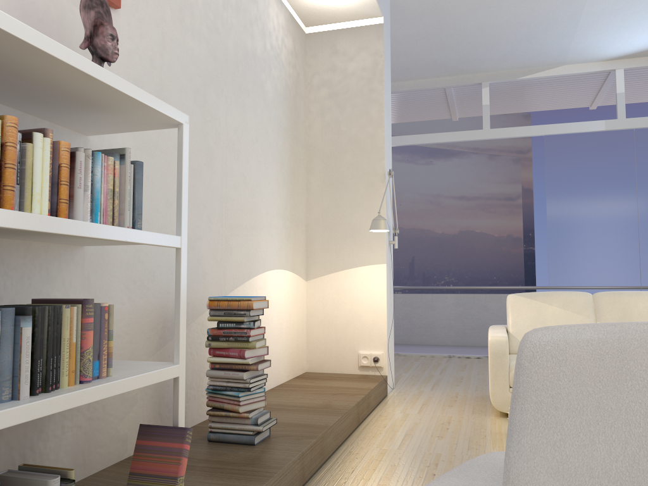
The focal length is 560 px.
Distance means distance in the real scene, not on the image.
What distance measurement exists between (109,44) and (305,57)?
3.33 metres

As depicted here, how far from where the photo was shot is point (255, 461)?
7.89 feet

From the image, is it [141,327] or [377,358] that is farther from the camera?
[377,358]

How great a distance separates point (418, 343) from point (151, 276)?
614 cm

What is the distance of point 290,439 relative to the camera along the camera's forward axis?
2737mm

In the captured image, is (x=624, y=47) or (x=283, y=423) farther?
(x=624, y=47)

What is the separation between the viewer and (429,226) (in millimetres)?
12539

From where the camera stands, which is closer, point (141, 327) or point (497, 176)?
point (141, 327)

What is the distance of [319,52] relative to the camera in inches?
198

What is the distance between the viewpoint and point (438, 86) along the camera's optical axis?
7.28 m

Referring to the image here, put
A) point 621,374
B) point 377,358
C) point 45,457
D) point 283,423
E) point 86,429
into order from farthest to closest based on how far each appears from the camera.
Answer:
point 377,358 > point 283,423 > point 86,429 > point 45,457 > point 621,374

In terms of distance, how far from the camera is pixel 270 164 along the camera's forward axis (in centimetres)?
416

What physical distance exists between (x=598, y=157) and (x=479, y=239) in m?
6.44

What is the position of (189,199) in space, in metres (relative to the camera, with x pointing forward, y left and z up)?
(3.02, 0.72, 0.24)

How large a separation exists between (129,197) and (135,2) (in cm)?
122

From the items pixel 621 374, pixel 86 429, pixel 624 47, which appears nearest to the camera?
pixel 621 374

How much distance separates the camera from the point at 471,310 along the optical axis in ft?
26.4

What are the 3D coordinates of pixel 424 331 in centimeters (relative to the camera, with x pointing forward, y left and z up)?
(822, -147, -129)

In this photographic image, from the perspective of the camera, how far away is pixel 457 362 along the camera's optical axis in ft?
21.7

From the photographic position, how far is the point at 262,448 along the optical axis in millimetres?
2588

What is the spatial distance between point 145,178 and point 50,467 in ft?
4.56

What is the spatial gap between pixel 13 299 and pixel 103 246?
50 cm

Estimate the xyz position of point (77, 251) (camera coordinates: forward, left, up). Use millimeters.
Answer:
(2189, 961, -33)
